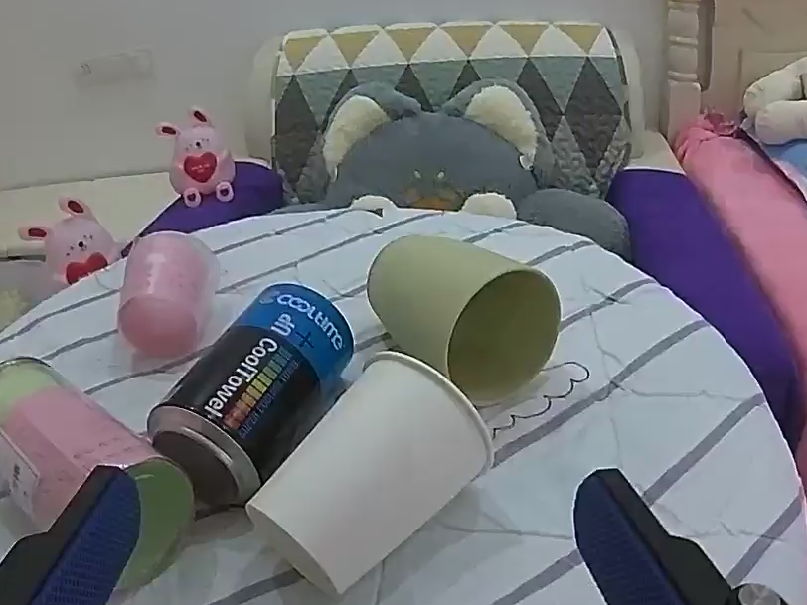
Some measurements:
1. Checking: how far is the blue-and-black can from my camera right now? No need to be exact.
Looks like 270 mm.
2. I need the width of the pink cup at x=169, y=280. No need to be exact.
It measures about 59 mm.
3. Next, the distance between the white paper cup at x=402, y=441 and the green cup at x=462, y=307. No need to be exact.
80 mm or so.
